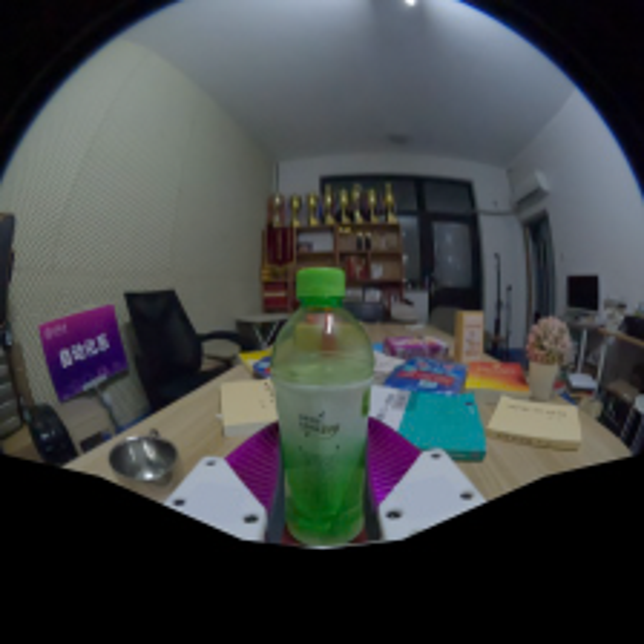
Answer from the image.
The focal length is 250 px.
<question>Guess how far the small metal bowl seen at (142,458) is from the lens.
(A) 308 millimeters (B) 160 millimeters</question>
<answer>(B)</answer>
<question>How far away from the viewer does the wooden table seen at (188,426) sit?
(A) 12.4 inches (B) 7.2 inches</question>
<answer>(A)</answer>
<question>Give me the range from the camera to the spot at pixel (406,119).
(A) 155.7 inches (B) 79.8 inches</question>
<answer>(B)</answer>
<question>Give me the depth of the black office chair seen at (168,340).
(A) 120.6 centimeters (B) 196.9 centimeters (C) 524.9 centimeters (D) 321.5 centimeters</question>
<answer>(A)</answer>
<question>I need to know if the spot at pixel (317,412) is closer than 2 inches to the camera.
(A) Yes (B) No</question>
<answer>(B)</answer>
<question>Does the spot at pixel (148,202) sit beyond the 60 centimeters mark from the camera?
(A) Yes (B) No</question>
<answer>(A)</answer>
